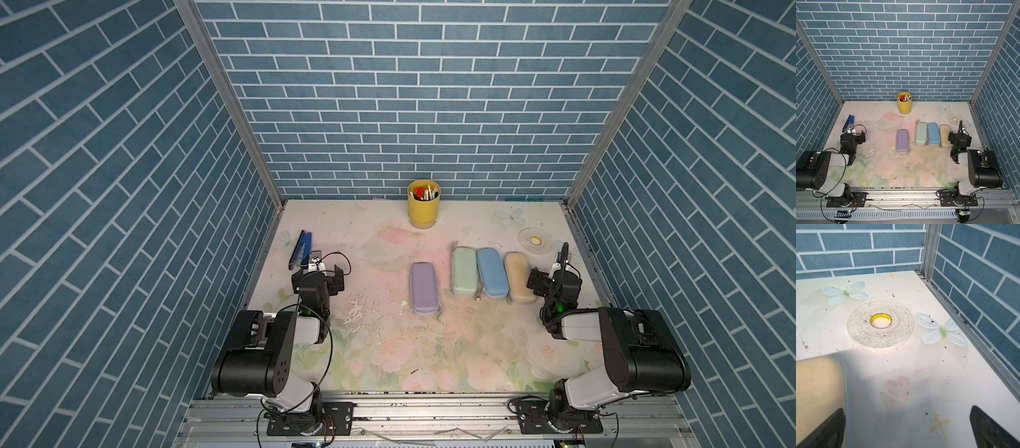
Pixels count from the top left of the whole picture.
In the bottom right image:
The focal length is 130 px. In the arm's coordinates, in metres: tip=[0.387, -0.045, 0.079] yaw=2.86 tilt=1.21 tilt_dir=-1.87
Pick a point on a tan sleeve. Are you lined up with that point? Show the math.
Tan sleeve: at (801, 398)
Where the gripper would land if lowered straight down: (901, 429)
Error right in the picture ~ -0.098 m
Error up in the picture ~ 0.014 m
Picture right, in the arm's axes = (cos(yaw), sin(yaw)) = (cos(2.86), sin(2.86)) = (-0.961, 0.278)
Picture up, in the arm's axes = (-sin(yaw), cos(yaw)) = (-0.278, -0.961)
Move = error right * picture right + error up * picture up = -0.098 * (-0.961, 0.278) + 0.014 * (-0.278, -0.961) = (0.090, -0.041) m
Target = tip + move = (0.387, -0.045) + (0.090, -0.041) = (0.477, -0.086) m
Length of the move = sqrt(0.090**2 + (-0.041)**2) = 0.099 m
Lined up (within 0.02 m)? 0.099 >= 0.02, so no
